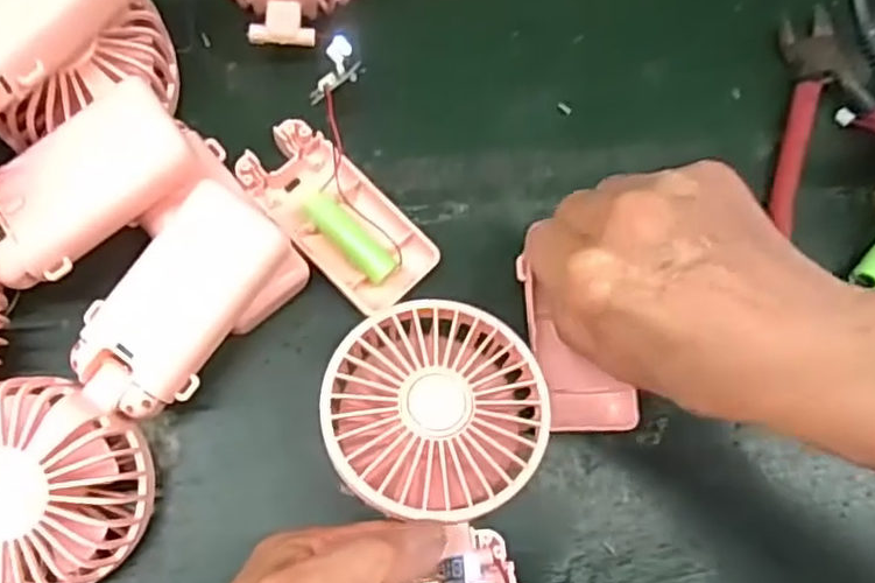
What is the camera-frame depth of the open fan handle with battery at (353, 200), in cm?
33.5
